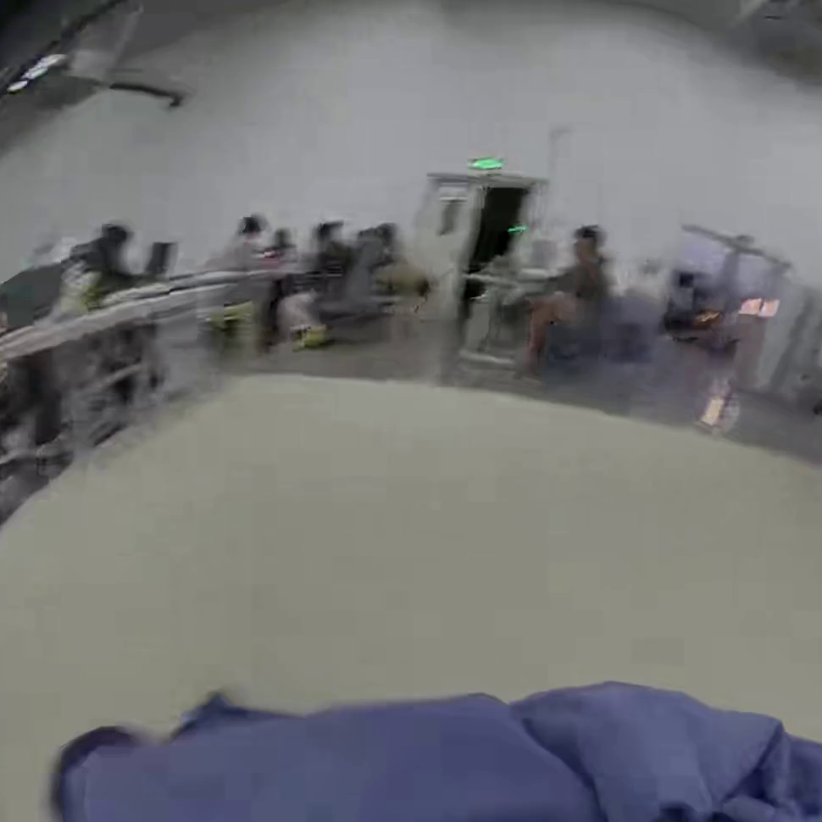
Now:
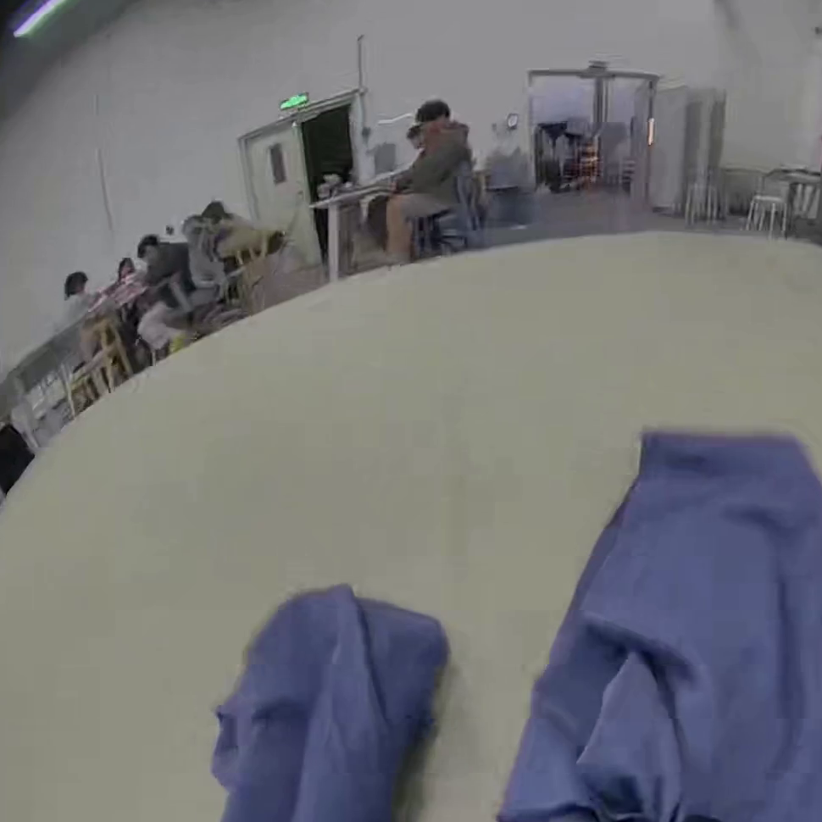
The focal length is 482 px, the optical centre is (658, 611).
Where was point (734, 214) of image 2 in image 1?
[816, 412]
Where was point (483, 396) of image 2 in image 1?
[683, 574]
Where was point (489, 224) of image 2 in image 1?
[607, 355]
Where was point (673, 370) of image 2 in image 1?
[783, 594]
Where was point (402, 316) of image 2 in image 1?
[604, 473]
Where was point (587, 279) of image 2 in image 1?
[727, 493]
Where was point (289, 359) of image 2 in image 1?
[522, 467]
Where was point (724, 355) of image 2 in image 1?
[810, 590]
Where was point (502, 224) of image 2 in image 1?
[618, 360]
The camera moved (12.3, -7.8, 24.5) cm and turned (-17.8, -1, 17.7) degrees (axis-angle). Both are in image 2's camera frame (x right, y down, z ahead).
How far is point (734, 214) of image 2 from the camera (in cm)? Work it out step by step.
Same point in image 1: (816, 412)
Lens distortion: too large to triangulate
Depth by eye ≈ 501.6 cm
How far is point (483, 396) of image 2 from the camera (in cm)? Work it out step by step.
Same point in image 1: (683, 574)
Lens distortion: too large to triangulate
Depth by eye ≈ 30.8 cm
